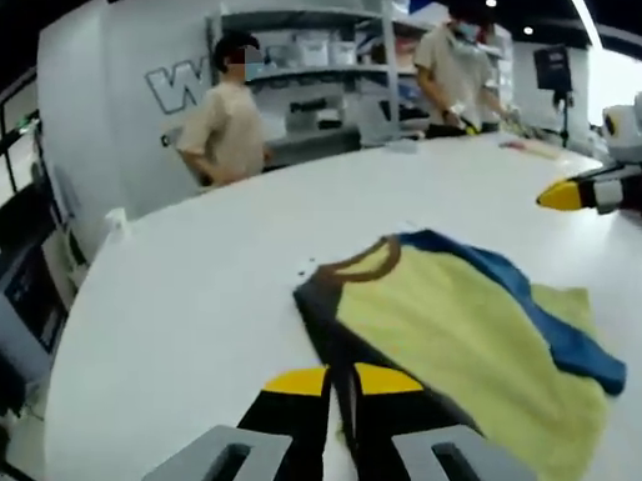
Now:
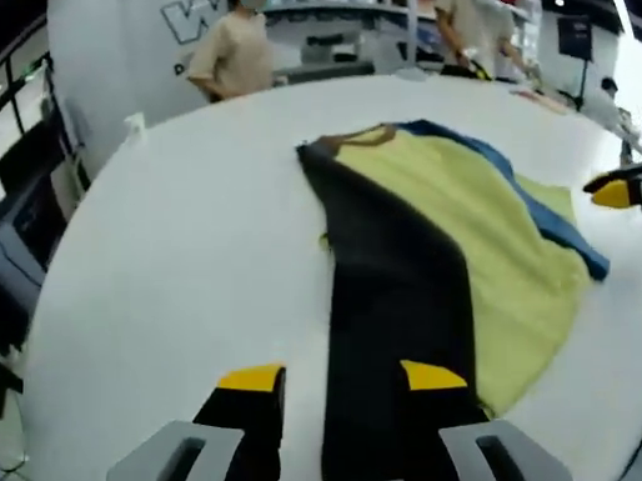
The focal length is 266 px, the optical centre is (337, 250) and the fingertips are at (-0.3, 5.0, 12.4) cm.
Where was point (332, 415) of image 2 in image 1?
out of view
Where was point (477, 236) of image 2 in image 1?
[498, 398]
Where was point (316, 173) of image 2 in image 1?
[319, 334]
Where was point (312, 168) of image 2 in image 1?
[314, 326]
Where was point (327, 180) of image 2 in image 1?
[332, 345]
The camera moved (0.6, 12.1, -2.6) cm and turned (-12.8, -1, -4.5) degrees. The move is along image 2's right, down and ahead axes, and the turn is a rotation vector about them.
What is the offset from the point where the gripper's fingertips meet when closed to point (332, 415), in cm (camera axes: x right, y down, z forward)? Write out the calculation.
Match in image 1: out of view, so can't triangulate
Estimated depth ≈ 14.0 cm
Right of the camera ≈ -0.3 cm
Down from the camera ≈ 10.1 cm
Offset = (right, down, depth) - fingertips = (-0.3, 10.1, 14.0) - (-0.3, 5.0, 12.4) = (0.0, 5.1, 1.6) cm
If I closed now, would that point be between the fingertips? no
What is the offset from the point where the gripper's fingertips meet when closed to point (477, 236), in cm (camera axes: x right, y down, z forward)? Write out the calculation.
Match in image 1: (498, 398)
Lens distortion: too large to triangulate
Estimated depth ≈ 24.1 cm
Right of the camera ≈ 14.1 cm
Down from the camera ≈ -1.4 cm
Offset = (right, down, depth) - fingertips = (14.1, -1.4, 24.1) - (-0.3, 5.0, 12.4) = (14.4, -6.4, 11.7) cm
If I closed now, would that point be between the fingertips? no
